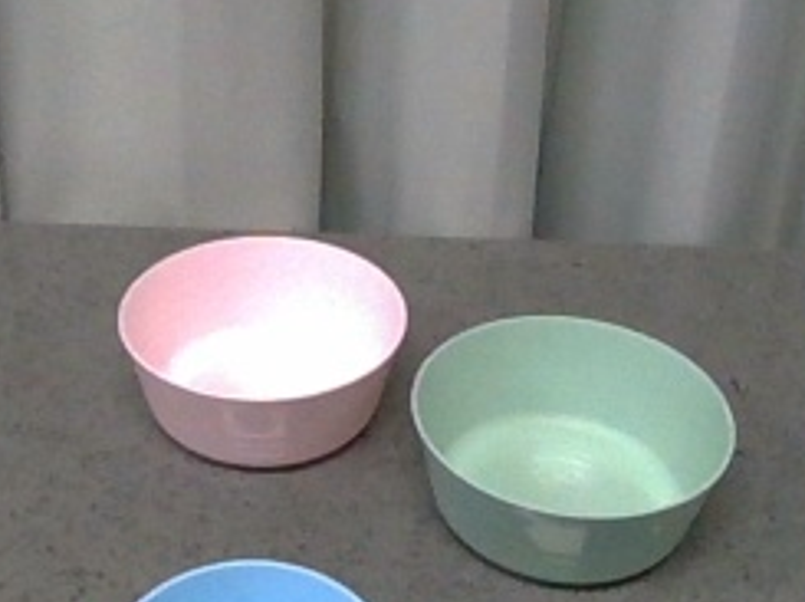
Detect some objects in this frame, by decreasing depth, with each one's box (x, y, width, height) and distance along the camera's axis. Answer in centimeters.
pink bowl: [118, 237, 289, 230], 59.9 cm
green bowl: [411, 316, 325, 270], 53.8 cm

